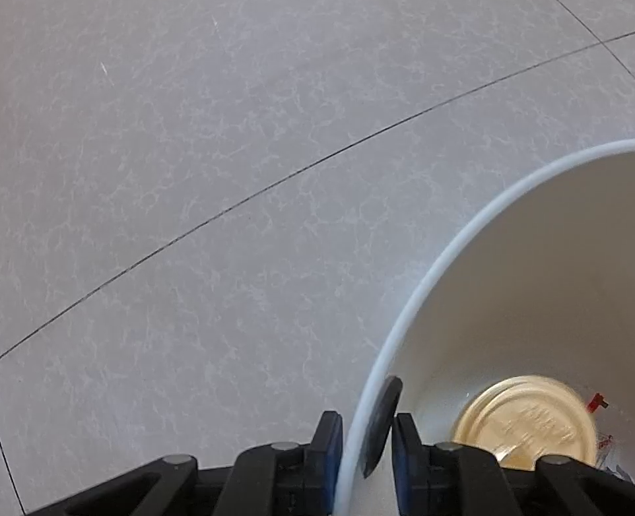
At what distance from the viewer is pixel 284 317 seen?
38.0 centimetres

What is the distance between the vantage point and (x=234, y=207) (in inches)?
16.42

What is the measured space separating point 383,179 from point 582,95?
8.73 inches

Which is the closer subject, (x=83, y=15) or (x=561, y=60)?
(x=561, y=60)

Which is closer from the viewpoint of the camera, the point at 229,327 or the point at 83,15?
the point at 229,327

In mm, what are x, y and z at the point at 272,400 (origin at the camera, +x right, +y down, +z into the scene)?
(-35, 106, 360)

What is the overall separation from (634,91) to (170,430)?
538mm

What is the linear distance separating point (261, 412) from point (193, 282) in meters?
0.120

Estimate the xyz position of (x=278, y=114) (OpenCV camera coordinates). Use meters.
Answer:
(-0.038, -0.133, 0.446)

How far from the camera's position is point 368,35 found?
0.466 metres

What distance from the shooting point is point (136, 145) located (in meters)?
0.456

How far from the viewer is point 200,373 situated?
374 millimetres

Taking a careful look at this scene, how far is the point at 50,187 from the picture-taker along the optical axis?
458 millimetres

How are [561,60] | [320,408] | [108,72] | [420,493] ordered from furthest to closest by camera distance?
[108,72] → [561,60] → [320,408] → [420,493]

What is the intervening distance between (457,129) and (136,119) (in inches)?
12.29

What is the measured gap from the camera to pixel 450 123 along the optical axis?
16.52 inches

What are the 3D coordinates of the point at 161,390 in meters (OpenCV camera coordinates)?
(-0.127, 0.103, 0.374)

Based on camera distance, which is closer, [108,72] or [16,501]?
[16,501]

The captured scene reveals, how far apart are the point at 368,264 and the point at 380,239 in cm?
2.3

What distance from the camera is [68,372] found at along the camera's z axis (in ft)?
1.282

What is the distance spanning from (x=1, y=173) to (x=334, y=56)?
0.391 meters

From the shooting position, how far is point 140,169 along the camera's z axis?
17.54 inches

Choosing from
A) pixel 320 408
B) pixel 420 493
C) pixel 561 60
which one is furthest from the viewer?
pixel 561 60
